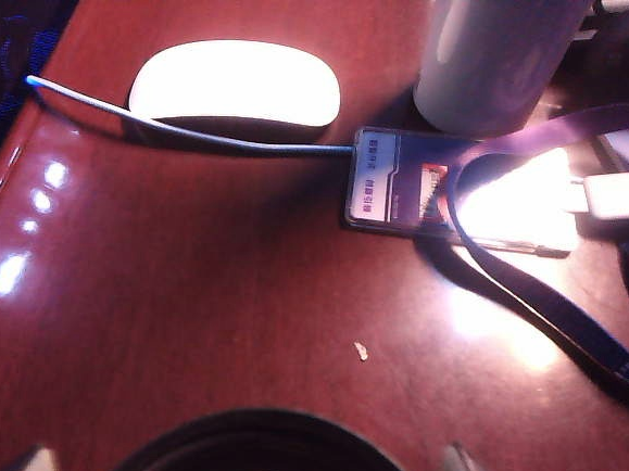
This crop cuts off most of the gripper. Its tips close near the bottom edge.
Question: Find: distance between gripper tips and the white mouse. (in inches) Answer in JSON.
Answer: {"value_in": 8.7}

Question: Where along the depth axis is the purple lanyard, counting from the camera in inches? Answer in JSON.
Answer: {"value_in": 7.9}

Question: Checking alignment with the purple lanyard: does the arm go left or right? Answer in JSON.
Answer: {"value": "right"}

